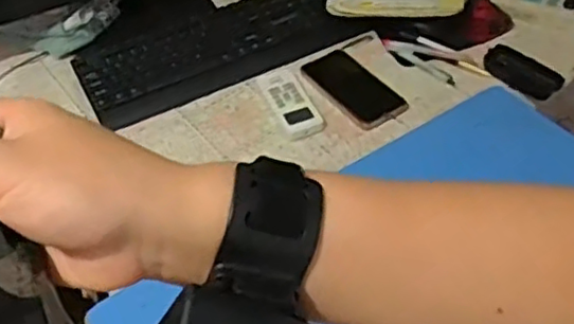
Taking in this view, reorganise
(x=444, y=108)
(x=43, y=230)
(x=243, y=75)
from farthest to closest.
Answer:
(x=243, y=75) > (x=444, y=108) > (x=43, y=230)

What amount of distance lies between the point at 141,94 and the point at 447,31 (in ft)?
1.534

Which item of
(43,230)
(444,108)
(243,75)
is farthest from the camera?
(243,75)

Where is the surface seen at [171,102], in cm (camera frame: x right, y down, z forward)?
(-17.0, -8.8, 101.9)

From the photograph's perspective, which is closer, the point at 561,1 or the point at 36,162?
the point at 36,162

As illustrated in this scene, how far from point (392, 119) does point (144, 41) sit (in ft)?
1.348

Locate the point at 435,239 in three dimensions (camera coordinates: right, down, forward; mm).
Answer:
(60, 31, 274)

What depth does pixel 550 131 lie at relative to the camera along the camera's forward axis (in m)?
0.858

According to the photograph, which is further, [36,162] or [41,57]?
[41,57]

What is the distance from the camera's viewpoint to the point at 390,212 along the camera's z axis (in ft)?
0.904

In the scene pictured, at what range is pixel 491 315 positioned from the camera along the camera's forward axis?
27.6cm

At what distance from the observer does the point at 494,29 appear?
1069 millimetres

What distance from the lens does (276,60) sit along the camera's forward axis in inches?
42.58

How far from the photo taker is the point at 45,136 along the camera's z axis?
0.256 m

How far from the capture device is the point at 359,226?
0.879ft

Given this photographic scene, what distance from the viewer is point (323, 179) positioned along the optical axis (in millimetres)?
280

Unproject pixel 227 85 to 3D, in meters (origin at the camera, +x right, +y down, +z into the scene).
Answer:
(-0.090, -0.116, 1.038)

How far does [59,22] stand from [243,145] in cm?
40.7

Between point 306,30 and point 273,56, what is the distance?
73 millimetres

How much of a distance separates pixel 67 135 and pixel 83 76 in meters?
0.820

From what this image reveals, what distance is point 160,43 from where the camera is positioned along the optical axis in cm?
107.1

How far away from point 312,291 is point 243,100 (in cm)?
74.2

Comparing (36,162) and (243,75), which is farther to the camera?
(243,75)
